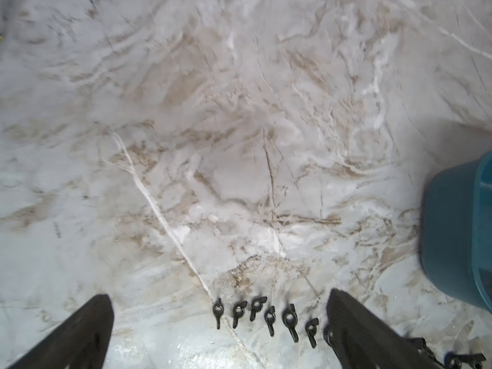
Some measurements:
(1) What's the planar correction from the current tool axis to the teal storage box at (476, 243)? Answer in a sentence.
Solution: Move 23.9cm to the right and 5.7cm down.
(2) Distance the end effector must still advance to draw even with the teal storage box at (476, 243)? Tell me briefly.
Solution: Around 9.8cm forward.
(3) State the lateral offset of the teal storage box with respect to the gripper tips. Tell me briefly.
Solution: Roughly 23.9cm to the right.
